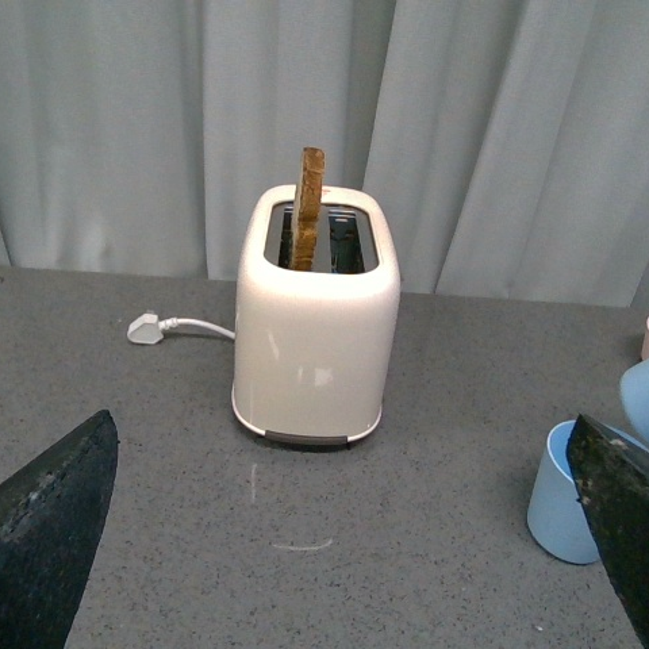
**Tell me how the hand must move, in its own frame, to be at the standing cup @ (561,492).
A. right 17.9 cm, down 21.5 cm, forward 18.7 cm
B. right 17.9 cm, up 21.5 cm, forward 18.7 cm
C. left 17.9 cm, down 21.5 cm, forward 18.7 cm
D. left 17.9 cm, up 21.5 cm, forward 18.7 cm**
A.

